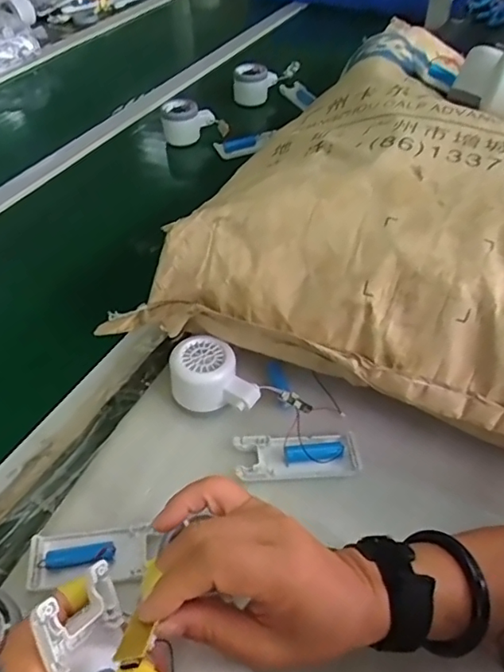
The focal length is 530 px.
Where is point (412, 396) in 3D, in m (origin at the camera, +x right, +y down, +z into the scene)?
(0.120, 0.046, 0.399)

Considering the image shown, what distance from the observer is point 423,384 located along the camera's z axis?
0.39 meters

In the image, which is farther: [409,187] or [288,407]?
[288,407]

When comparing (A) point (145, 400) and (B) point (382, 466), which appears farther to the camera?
(A) point (145, 400)

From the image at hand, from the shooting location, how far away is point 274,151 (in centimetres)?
49.8

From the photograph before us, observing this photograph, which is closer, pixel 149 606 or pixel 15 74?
pixel 149 606

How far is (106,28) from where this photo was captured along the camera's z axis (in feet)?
4.13

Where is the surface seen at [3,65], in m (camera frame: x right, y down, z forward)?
(-0.478, -0.521, 1.025)

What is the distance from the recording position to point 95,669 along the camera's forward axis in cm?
24.9

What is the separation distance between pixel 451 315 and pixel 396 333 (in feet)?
0.13

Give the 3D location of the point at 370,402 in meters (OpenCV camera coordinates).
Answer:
(0.107, 0.060, 0.483)

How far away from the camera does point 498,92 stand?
0.48 meters

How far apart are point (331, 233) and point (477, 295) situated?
10.9cm

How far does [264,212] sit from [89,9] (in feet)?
3.77

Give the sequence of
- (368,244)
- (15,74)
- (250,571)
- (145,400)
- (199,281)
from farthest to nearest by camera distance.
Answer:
(15,74) > (145,400) > (199,281) > (368,244) > (250,571)

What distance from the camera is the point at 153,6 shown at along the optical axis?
1.34 meters

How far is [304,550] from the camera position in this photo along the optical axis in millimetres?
264

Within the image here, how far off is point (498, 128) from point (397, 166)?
0.12m

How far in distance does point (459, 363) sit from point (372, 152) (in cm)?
17.3

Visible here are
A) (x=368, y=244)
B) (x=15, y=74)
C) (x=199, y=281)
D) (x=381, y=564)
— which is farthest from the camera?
(x=15, y=74)

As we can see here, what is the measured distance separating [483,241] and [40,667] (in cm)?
35.2

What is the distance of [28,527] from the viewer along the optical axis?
42.5 centimetres

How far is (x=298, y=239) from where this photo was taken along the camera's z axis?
39.6cm
